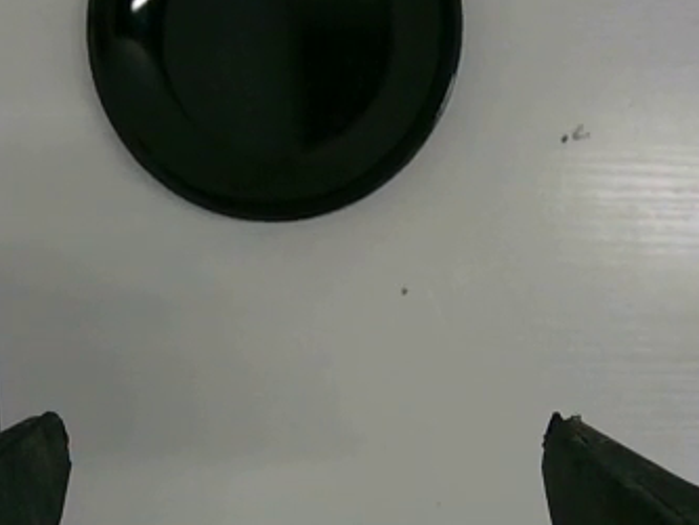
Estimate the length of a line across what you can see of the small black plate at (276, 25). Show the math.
True size ~ 14.7 cm
Edges: (89, 25), (460, 25)
Size in the image = 460 - 89 = 371 px
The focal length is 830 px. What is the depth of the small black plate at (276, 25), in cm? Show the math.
Depth = focal length * true size / size in the image = 830 * 14.7 / 371 = 32.9 cm
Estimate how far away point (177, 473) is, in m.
0.376
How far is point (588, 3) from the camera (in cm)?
32.8
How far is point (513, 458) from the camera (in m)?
0.362
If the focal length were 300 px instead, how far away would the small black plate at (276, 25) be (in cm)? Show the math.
Depth = focal length * true size / size in the image = 300 * 14.7 / 371 = 11.9 cm
